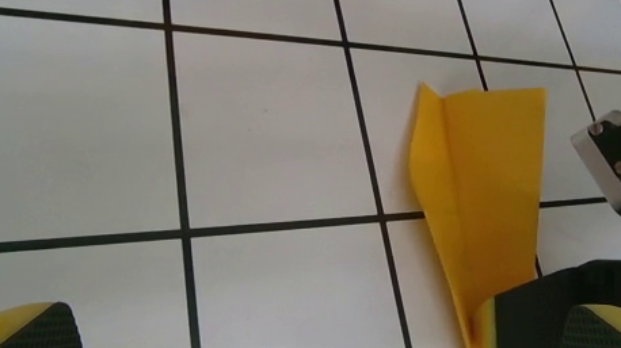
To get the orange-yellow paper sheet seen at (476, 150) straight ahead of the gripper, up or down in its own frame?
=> down
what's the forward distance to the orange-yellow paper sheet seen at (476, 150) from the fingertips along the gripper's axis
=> 7.8 inches
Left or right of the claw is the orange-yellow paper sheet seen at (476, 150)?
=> right
